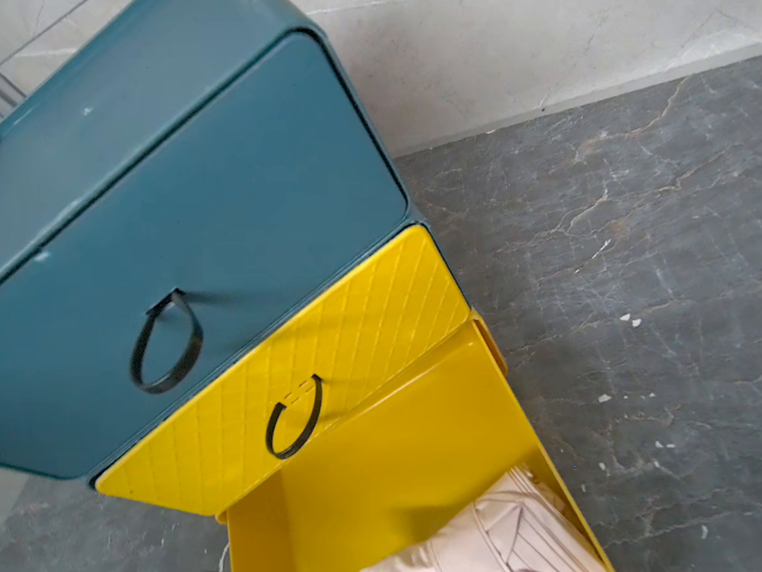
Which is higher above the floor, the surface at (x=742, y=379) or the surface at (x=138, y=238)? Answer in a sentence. Of the surface at (x=742, y=379) and the surface at (x=138, y=238), the surface at (x=138, y=238) is higher.
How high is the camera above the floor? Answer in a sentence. The camera is 26.4 cm above the floor.
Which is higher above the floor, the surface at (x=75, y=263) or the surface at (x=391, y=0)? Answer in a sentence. The one that's higher is the surface at (x=75, y=263).
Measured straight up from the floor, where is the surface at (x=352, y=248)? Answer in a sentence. Relative to the floor, the height of the surface at (x=352, y=248) is 15.8 cm.
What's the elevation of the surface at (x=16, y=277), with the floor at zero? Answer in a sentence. Relative to the floor, the height of the surface at (x=16, y=277) is 22.1 cm.
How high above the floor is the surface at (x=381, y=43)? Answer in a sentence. The surface at (x=381, y=43) is 8.7 cm above the floor.
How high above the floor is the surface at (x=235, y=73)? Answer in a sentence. Measured up from the floor, the surface at (x=235, y=73) is at 22.5 cm.
